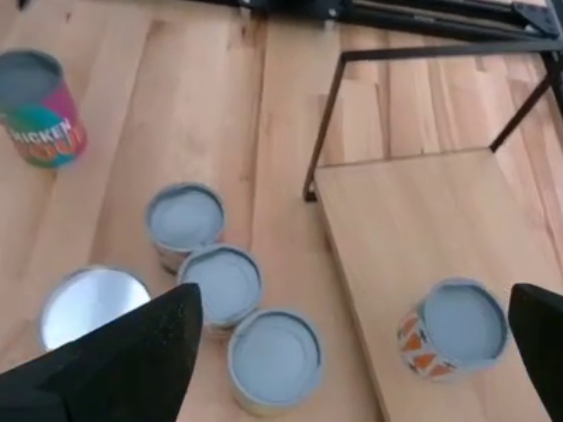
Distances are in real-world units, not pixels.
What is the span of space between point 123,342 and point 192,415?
0.313m

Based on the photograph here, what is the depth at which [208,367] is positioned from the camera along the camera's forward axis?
0.374 metres

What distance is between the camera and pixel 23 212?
0.424m

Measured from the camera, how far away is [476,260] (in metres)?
0.398

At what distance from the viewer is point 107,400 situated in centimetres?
6.9

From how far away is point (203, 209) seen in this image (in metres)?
0.388

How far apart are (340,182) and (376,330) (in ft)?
0.458

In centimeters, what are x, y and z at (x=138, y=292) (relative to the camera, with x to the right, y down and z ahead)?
(-9.0, 5.3, 30.1)

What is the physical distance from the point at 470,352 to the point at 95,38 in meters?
0.508

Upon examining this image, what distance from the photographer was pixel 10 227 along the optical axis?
416 mm

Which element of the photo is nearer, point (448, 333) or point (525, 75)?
point (448, 333)

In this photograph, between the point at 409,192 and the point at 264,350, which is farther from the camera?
the point at 409,192

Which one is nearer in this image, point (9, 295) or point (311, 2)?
point (9, 295)

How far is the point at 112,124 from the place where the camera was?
0.483 meters

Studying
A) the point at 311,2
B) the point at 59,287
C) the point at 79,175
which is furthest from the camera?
the point at 311,2

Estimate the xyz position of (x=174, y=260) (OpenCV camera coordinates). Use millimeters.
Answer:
(-85, 40, 374)

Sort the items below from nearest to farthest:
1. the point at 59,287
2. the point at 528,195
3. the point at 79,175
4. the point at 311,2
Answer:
the point at 59,287
the point at 79,175
the point at 528,195
the point at 311,2

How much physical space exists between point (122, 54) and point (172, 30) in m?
0.070

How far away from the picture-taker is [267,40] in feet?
1.882

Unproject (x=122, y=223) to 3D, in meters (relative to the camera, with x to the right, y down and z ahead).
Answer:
(-0.143, 0.012, 0.429)

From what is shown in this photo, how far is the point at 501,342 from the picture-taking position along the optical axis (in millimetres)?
306

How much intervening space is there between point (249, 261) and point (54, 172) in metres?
0.218

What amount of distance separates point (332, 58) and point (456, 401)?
416 mm
